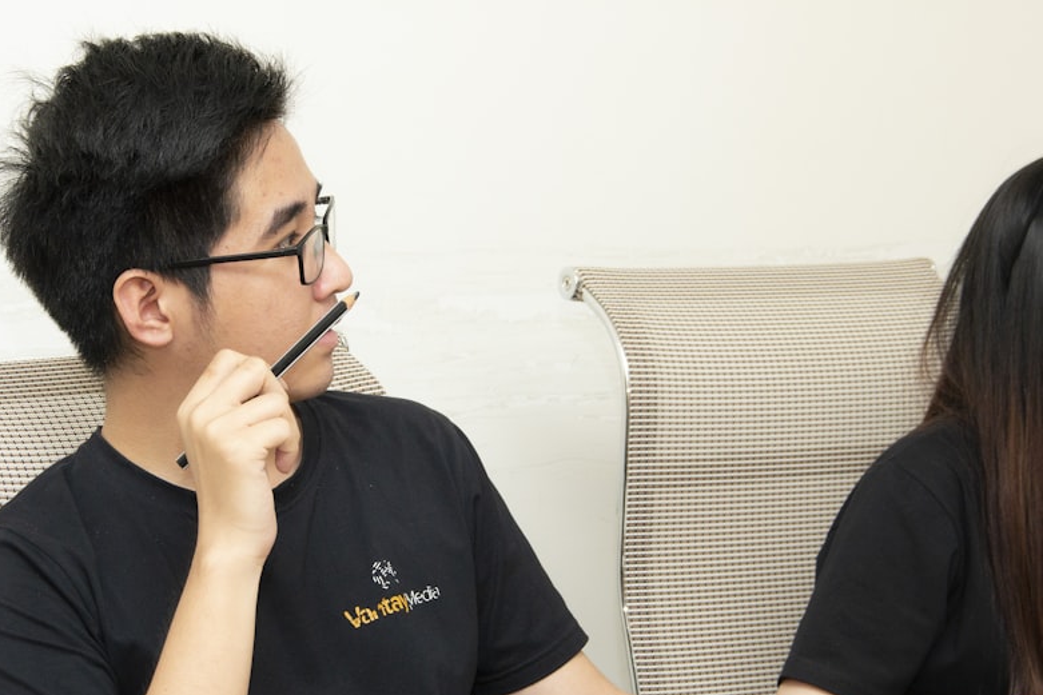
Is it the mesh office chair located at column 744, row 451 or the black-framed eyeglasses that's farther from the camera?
The mesh office chair is deeper.
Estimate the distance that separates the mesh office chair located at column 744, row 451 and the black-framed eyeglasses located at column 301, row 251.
0.47 m
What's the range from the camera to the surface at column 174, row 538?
It's roughly 1.46 m from the lens.
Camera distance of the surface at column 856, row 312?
1.84 m or so.
